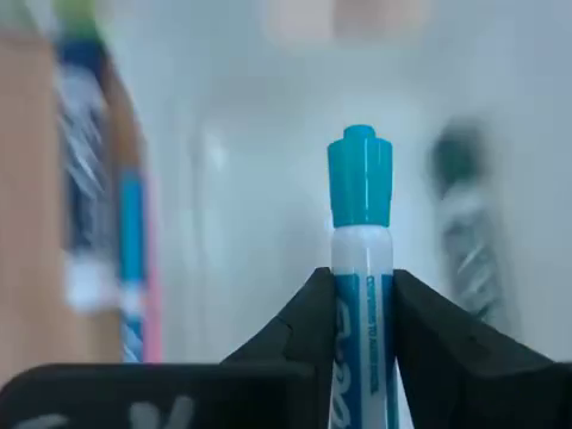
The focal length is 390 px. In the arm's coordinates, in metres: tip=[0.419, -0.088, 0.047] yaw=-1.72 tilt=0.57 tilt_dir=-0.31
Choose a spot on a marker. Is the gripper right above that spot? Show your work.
Marker: at (360, 257)
Spot straight below the gripper: (362, 281)
Offset right in the image ≈ -0.004 m
Offset up in the image ≈ 0.004 m
Image right, in the arm's axes = (cos(yaw), sin(yaw)) = (cos(-1.72), sin(-1.72)) = (-0.149, -0.989)
Image up, in the arm's axes = (-sin(yaw), cos(yaw)) = (0.989, -0.149)
Move = offset right * image right + offset up * image up = -0.004 * (-0.149, -0.989) + 0.004 * (0.989, -0.149) = (0.005, 0.003) m
Goal = tip + move = (0.419, -0.088) + (0.005, 0.003) = (0.424, -0.085) m
Length of the move = sqrt(0.005^2 + 0.003^2) = 0.006 m
Lined up (within 0.02 m)? 0.006 < 0.02, so yes
